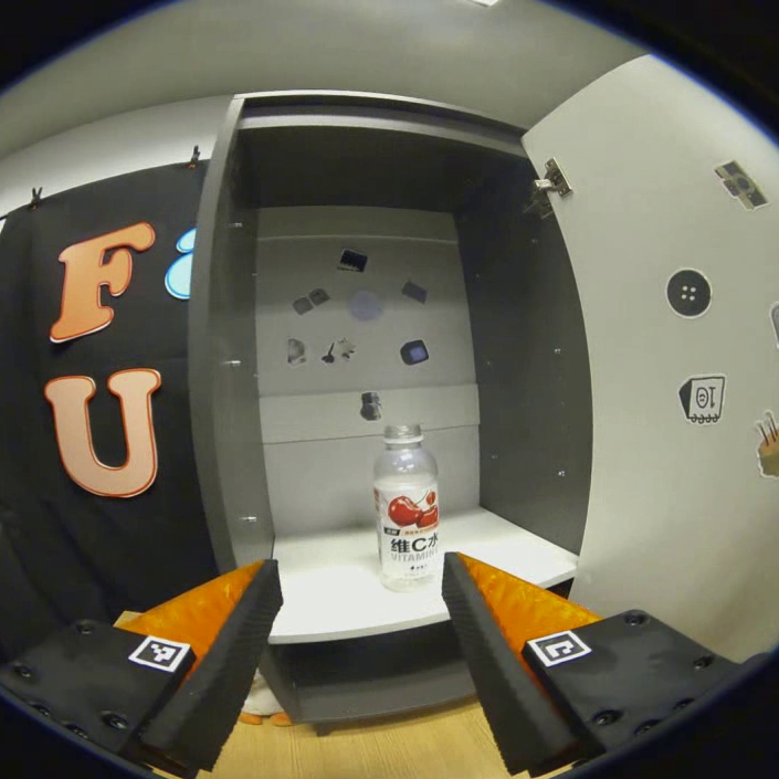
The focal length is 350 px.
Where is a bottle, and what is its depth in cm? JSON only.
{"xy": [404, 467], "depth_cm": 32.9}
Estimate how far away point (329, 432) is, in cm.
52.6
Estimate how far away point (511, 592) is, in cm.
10.2
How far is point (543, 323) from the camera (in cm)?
38.2
